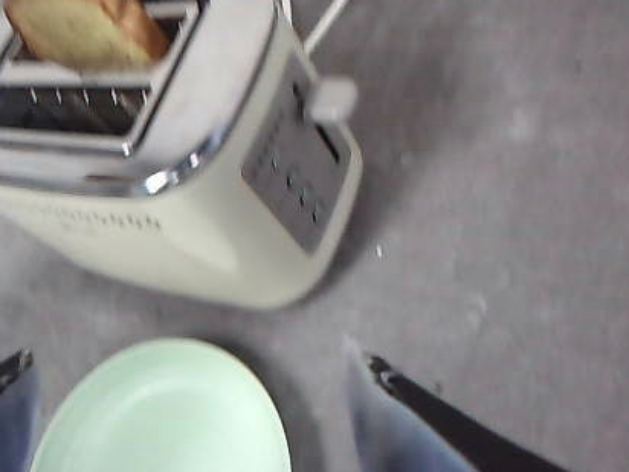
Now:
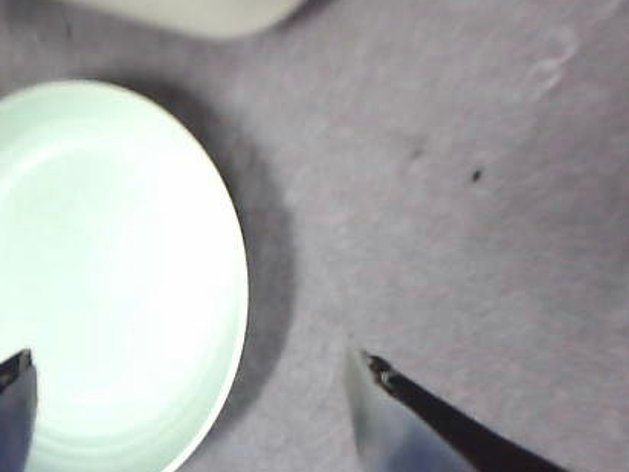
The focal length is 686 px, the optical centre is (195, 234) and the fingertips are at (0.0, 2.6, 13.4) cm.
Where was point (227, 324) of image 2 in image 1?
out of view
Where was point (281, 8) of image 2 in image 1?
[302, 287]
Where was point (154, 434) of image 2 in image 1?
out of view
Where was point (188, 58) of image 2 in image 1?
[242, 324]
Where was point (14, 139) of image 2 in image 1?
[120, 385]
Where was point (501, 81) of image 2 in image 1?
[445, 329]
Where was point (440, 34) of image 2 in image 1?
[403, 302]
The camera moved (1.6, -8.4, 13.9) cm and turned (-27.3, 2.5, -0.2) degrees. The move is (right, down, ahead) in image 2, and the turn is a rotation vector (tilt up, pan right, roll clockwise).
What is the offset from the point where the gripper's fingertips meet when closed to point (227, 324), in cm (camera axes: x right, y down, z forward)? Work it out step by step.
Same point in image 1: out of view, so can't triangulate
Depth by eye ≈ 29.7 cm
Right of the camera = (x - centre x) · depth / focal length = (227 - 195) · 29.7 / 686 = 1.4 cm
Down from the camera = (y - centre y) · depth / focal length = (324 - 234) · 29.7 / 686 = 3.9 cm
From the fingertips = (right, down, depth) - fingertips = (1.4, 3.9, 29.7) - (0.0, 2.6, 13.4) = (1.4, 1.3, 16.3) cm
Between the fingers? no
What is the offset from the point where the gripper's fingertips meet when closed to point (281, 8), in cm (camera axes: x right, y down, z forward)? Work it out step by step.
Same point in image 1: (302, 287)
Lens distortion: small
With the camera's turn undone = (302, 287) rotated by (27.3, -2.5, 0.2) degrees = (279, -54)
Disparity in y = -54 - 8 = -62 px
Pixels from centre = -54 - 234 = -288 px
Depth = (focal length · move down - pixels from centre · move ahead) / disparity = (686 · (-8.4) - (-288) · 13.9) / (-62) = (-5762.4 - (-4003.2)) / (-62) = -1759.2 / (-62) = 28.4 cm
Right of the camera = (x - centre x) · depth / focal length = (281 - 195) · 28.4 / 686 = 3.6 cm
Down from the camera = (y - centre y) · depth / focal length = (8 - 234) · 28.4 / 686 = -9.4 cm
From the fingertips = (right, down, depth) - fingertips = (3.6, -9.4, 28.4) - (0.0, 2.6, 13.4) = (3.6, -12.0, 15.0) cm
Between the fingers? no
